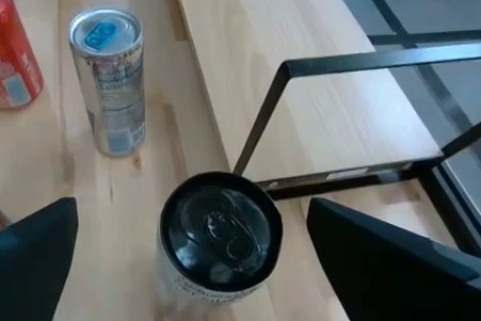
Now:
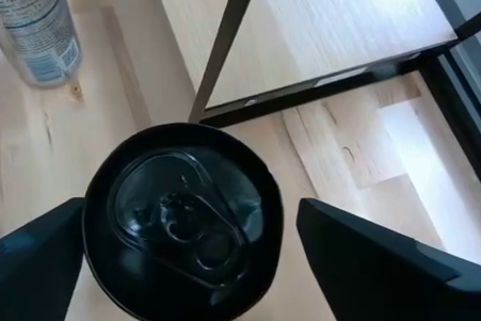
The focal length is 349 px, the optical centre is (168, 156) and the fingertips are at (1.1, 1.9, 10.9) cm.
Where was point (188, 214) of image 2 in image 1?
[223, 224]
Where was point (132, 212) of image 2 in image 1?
[190, 218]
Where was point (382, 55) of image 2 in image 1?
[380, 161]
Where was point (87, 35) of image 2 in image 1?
[151, 122]
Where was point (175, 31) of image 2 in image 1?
[219, 127]
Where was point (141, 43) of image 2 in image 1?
[190, 133]
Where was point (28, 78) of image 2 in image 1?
[103, 147]
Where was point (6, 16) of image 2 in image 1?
[107, 103]
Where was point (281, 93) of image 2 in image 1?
[298, 181]
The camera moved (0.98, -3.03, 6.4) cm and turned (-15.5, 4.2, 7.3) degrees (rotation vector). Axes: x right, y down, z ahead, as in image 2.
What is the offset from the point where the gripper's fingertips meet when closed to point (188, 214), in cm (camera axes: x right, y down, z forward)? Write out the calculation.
In image 1: (223, 224)
Lens distortion: small
Corrected for the turn = (223, 224) rotated by (15.5, -4.2, -7.3) degrees = (198, 123)
Parallax in y = 123 - 214 = -91 px
Pixels from centre = 123 - 156 = -33 px
Depth = (focal length * move down - pixels from centre * move ahead) / parallax = (349 * (-3.03) - (-33) * 6.4) / (-91) = (-1057.47 - (-211.2)) / (-91) = -846.27 / (-91) = 9.3 cm
Right of the camera = (x - centre x) * depth / focal length = (188 - 168) * 9.3 / 349 = 0.5 cm
Down from the camera = (y - centre y) * depth / focal length = (214 - 156) * 9.3 / 349 = 1.5 cm
From the fingertips = (right, down, depth) - fingertips = (0.5, 1.5, 9.3) - (1.1, 1.9, 10.9) = (-0.6, -0.4, -1.6) cm
Is that point where the fingertips would close? yes
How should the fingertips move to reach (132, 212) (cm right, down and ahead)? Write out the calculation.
In image 1: (190, 218)
Lens distortion: small
Corrected for the turn = (190, 218) rotated by (15.5, -4.2, -7.3) degrees = (166, 121)
Parallax in y = 121 - 212 = -91 px
Pixels from centre = 121 - 156 = -35 px
Depth = (focal length * move down - pixels from centre * move ahead) / parallax = (349 * (-3.03) - (-35) * 6.4) / (-91) = (-1057.47 - (-224)) / (-91) = -833.47 / (-91) = 9.2 cm
Right of the camera = (x - centre x) * depth / focal length = (132 - 168) * 9.2 / 349 = -0.9 cm
Down from the camera = (y - centre y) * depth / focal length = (212 - 156) * 9.2 / 349 = 1.5 cm
From the fingertips = (right, down, depth) - fingertips = (-0.9, 1.5, 9.2) - (1.1, 1.9, 10.9) = (-2.0, -0.4, -1.7) cm
Is that point where the fingertips would close? yes
